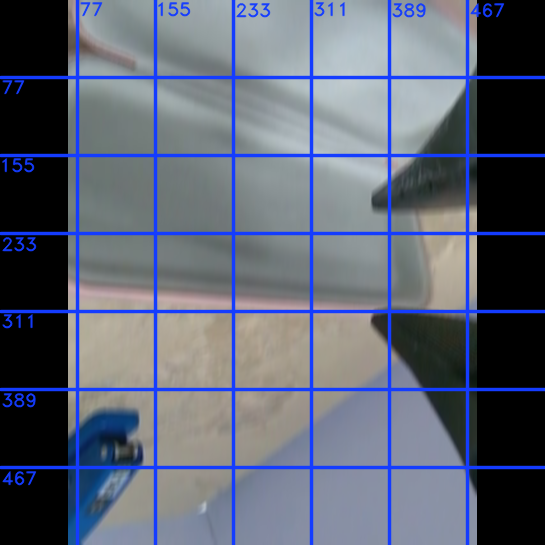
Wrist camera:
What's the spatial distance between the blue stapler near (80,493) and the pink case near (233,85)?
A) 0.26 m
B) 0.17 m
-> A) 0.26 m
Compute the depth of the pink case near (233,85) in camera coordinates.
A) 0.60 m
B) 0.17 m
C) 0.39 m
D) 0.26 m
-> B) 0.17 m
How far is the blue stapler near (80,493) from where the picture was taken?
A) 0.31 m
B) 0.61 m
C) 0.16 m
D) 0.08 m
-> A) 0.31 m
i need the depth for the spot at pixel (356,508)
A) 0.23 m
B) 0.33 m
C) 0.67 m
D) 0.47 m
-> D) 0.47 m
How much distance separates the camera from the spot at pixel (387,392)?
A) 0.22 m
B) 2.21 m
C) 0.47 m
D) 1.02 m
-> C) 0.47 m
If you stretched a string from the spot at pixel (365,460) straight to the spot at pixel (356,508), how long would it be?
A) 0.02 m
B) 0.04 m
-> B) 0.04 m
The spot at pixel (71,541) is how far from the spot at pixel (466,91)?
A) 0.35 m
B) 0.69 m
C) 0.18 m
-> A) 0.35 m
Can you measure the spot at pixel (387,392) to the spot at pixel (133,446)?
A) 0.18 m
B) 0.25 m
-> B) 0.25 m
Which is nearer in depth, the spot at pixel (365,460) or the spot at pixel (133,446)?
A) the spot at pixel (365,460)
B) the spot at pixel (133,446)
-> B) the spot at pixel (133,446)
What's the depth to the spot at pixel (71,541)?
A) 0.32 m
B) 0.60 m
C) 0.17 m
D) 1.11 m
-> A) 0.32 m
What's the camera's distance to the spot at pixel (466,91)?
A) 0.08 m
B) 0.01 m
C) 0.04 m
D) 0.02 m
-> A) 0.08 m
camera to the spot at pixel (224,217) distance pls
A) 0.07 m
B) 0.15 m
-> B) 0.15 m
